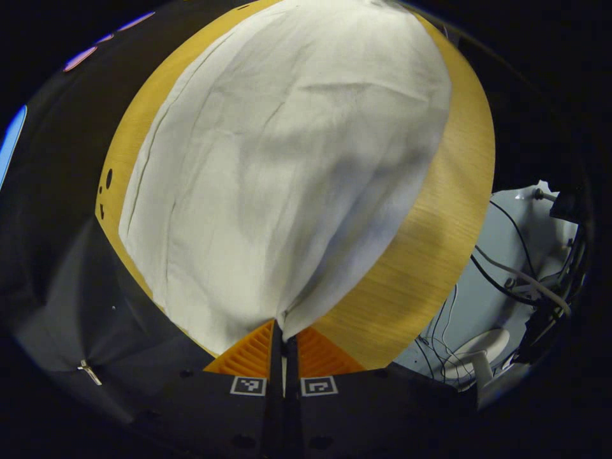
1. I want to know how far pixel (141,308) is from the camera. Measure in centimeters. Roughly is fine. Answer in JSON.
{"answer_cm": 40}
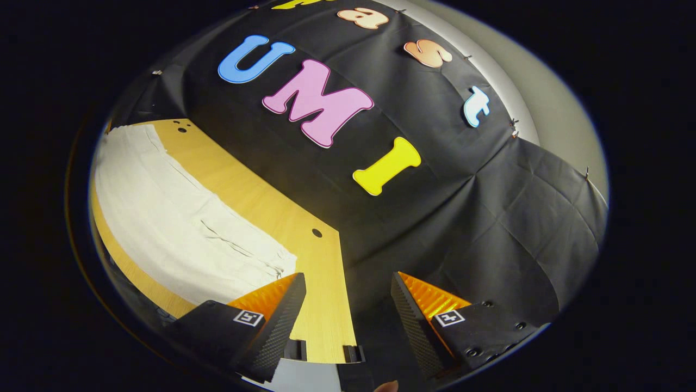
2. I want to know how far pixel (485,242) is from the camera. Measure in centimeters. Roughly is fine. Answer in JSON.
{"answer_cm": 62}
